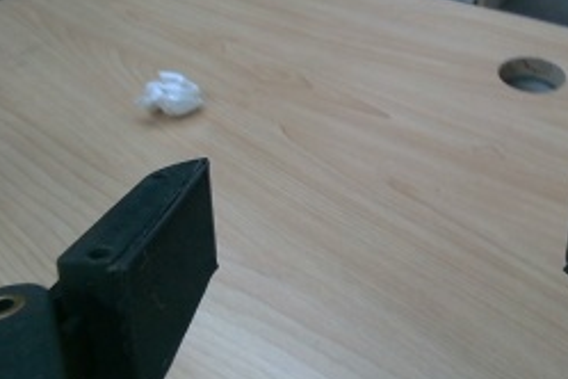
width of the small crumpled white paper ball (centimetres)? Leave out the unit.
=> 4.2
